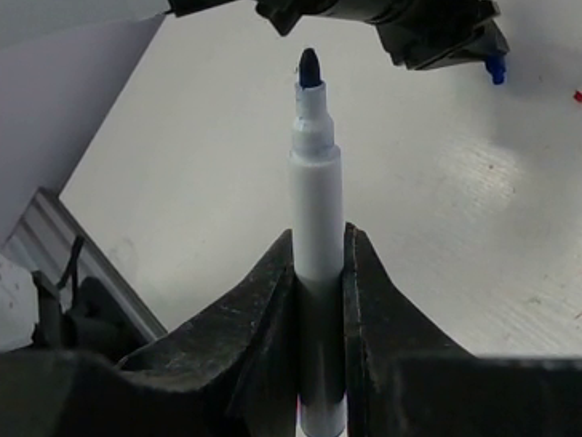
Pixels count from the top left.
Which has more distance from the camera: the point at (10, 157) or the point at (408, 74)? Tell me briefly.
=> I'd go with the point at (10, 157).
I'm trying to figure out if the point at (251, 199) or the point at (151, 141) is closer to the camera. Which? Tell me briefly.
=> Should be the point at (251, 199).
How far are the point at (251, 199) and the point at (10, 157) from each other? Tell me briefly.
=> Around 374mm.
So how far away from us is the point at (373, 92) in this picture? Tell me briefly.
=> That's 544mm.
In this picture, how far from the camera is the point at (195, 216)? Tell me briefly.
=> Close to 648mm.
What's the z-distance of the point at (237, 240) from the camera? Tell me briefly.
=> 601mm, roughly.
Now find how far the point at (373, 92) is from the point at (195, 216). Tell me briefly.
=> Approximately 225mm.
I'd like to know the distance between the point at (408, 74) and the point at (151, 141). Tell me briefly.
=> They're about 335mm apart.
